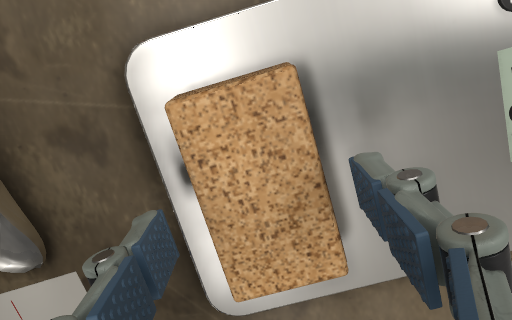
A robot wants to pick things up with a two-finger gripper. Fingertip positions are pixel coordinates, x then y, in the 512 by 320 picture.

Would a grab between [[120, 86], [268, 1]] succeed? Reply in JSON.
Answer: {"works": false, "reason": "misses"}

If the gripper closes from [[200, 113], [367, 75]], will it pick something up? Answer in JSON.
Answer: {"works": false, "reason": "finger_hits_object"}

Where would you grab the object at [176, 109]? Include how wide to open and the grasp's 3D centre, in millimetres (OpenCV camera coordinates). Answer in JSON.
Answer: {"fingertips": [[186, 200], [340, 158]], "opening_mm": 84, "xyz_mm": [3, 10, 220]}

